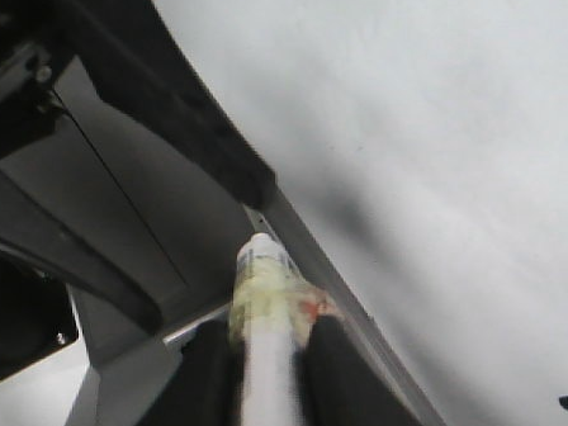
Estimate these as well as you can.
Work out how far the marker at pixel (265, 403) is from the camera's viewpoint.
[A] 38 mm
[B] 25 mm
[C] 89 mm
[D] 58 mm
Answer:
[C] 89 mm
Work out how far the spot at pixel (241, 148) is from the camera's viewpoint.
[A] 384 mm
[B] 136 mm
[C] 81 mm
[D] 229 mm
Answer:
[B] 136 mm
Work out how far the spot at pixel (389, 420) is from the camera's viewpoint.
[A] 81 mm
[B] 48 mm
Answer:
[A] 81 mm
Work out how far the spot at pixel (430, 398) is from the camera's viewpoint.
[A] 524 mm
[B] 279 mm
Answer:
[B] 279 mm
Work out how far the spot at pixel (372, 197) is from the camera's viewpoint.
[A] 147 mm
[B] 307 mm
[C] 34 mm
[D] 71 mm
Answer:
[B] 307 mm
Work out how far the spot at pixel (515, 89) is from the camera's viewpoint.
[A] 226 mm
[B] 156 mm
Answer:
[A] 226 mm
How much more distant than the spot at pixel (246, 349) is the spot at pixel (378, 204)?
[A] 536 mm
[B] 121 mm
[C] 198 mm
[D] 326 mm
Answer:
[C] 198 mm
